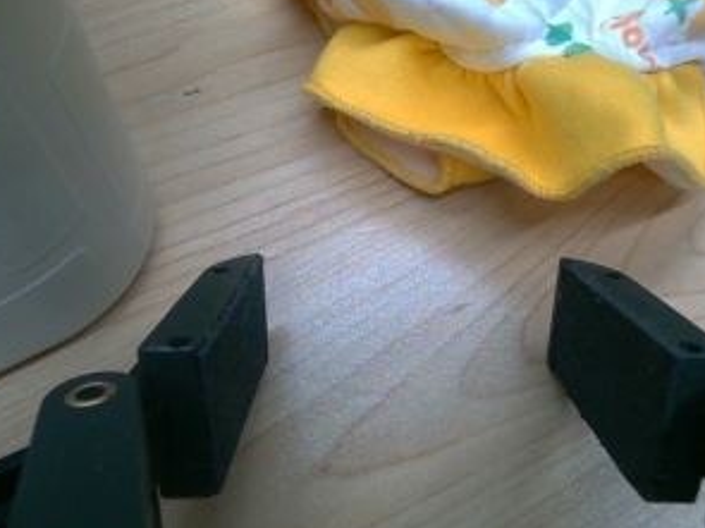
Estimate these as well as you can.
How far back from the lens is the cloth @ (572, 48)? 113 millimeters
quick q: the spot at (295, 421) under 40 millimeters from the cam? no
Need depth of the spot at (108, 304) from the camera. 108 millimeters
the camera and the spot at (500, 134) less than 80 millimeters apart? no
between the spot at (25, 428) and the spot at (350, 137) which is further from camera the spot at (350, 137)
